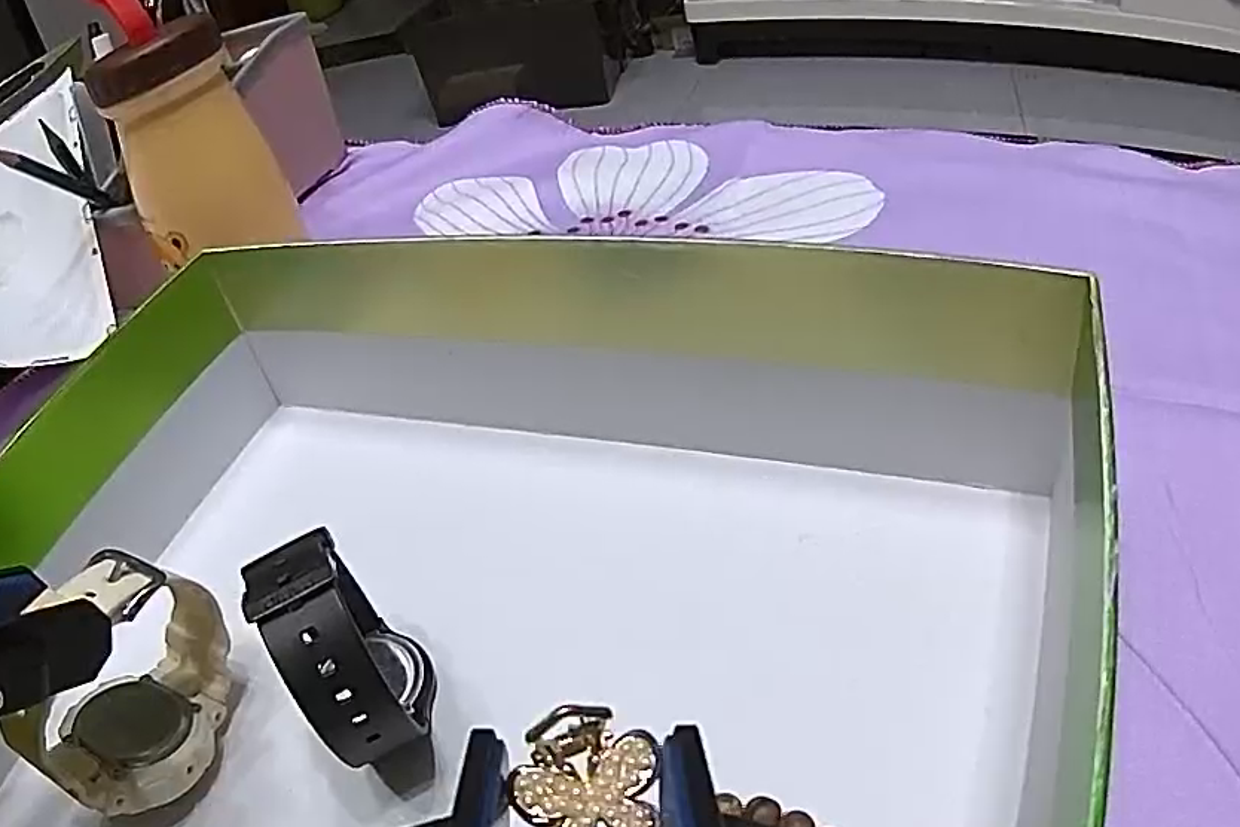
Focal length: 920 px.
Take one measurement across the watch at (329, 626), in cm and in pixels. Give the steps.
Actual size ≈ 5.0 cm
Edges: (281, 548), (405, 748)
Apparent size = sqrt((405 - 281)^2 + (748 - 548)^2) = 235 px
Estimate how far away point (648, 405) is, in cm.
26.3
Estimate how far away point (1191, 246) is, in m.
0.30
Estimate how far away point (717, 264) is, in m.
0.22
